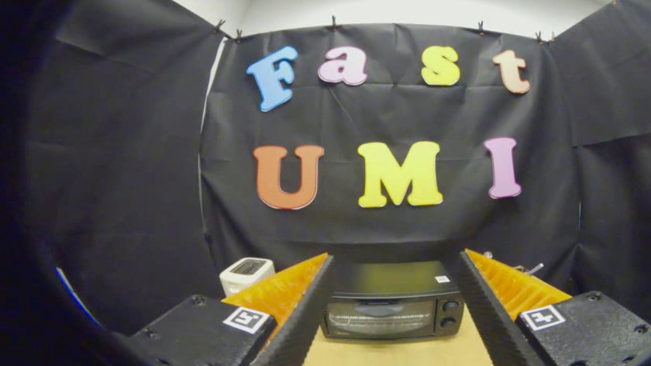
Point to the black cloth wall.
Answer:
(126, 185)

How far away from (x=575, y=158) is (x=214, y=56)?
193.2 centimetres

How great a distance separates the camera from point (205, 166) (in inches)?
42.53

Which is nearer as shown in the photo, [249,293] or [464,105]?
[249,293]

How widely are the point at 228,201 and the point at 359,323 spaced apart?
0.784 meters

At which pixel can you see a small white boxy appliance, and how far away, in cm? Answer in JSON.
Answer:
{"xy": [246, 274], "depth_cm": 67.7}

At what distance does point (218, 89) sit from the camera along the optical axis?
1.139 m

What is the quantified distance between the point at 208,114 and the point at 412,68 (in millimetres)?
1000

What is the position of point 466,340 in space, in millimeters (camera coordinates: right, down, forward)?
(302, 463, 438)

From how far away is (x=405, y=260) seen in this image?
90.7 centimetres

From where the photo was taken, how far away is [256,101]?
1.132m

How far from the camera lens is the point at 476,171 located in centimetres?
88.3

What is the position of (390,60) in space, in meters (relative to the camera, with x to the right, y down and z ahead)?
(0.268, -0.648, 1.020)

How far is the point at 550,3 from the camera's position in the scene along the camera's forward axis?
2.744ft

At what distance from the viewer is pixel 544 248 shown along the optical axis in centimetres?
76.2

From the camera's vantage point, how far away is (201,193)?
1095 mm

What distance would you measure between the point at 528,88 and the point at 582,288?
3.882ft

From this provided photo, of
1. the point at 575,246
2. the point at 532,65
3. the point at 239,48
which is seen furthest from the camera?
the point at 239,48

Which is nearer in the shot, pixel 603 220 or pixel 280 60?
pixel 603 220
